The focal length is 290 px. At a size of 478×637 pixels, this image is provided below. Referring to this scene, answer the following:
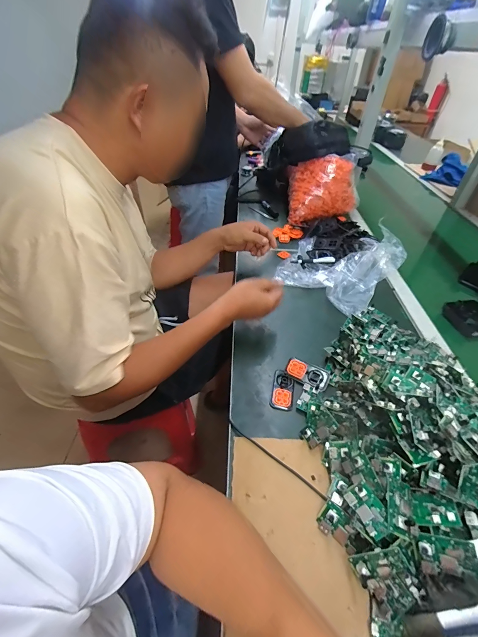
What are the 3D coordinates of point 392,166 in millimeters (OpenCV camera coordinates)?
(943, -933, 1755)

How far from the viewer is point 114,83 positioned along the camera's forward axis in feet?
1.26

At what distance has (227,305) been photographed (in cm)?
50.5

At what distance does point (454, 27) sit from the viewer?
0.58m

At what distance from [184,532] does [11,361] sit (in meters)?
0.41

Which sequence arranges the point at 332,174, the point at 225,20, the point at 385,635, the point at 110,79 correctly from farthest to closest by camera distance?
the point at 332,174 → the point at 225,20 → the point at 110,79 → the point at 385,635

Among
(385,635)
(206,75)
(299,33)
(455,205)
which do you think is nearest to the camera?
(385,635)

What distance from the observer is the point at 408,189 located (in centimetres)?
165.6

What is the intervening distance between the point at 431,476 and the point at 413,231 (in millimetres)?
1260

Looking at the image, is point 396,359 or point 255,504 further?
point 396,359

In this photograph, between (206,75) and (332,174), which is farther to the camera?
(332,174)

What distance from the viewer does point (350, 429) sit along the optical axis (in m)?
0.42

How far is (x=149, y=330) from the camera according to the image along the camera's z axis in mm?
638

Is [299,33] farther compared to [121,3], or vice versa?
[299,33]

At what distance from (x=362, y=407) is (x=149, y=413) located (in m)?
0.51

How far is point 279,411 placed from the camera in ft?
1.56

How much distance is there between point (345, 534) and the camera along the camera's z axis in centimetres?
34.1

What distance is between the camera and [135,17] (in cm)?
35.2

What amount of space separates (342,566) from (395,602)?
54 mm

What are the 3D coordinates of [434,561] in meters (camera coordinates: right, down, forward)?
(0.205, 0.255, 0.300)

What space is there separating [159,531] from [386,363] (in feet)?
1.23

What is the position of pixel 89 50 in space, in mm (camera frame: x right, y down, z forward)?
(-198, -356, 380)

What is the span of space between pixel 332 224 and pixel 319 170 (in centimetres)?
17.9
